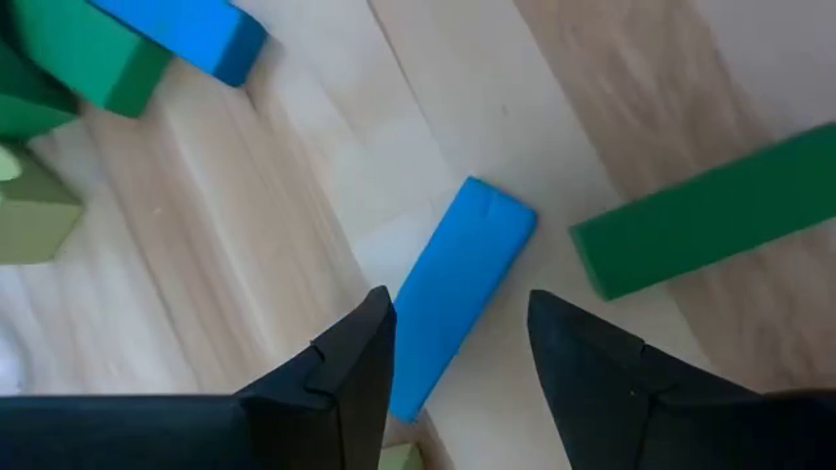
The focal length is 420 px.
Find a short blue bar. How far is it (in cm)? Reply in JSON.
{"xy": [460, 290], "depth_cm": 13.3}
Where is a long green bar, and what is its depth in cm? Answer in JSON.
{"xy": [712, 225], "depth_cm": 11.6}
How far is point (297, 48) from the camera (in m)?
0.152
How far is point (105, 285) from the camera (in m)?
0.165
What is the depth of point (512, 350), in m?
0.138
